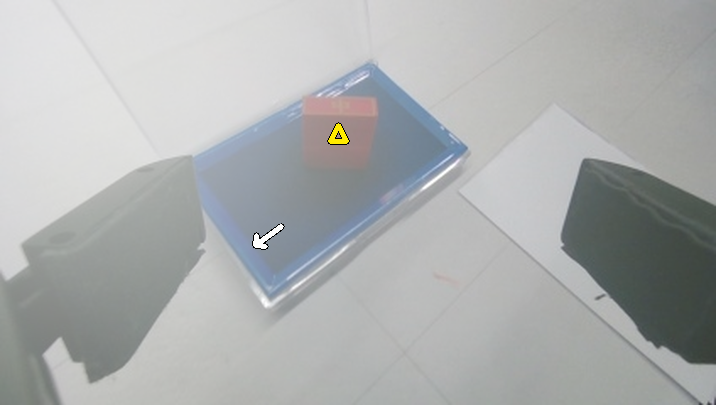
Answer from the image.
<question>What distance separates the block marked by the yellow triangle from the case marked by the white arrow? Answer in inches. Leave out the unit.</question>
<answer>2.5</answer>
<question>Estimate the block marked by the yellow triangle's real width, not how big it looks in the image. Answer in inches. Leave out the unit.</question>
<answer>1.3</answer>
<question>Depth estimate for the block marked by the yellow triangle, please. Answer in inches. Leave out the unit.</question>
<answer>6.6</answer>
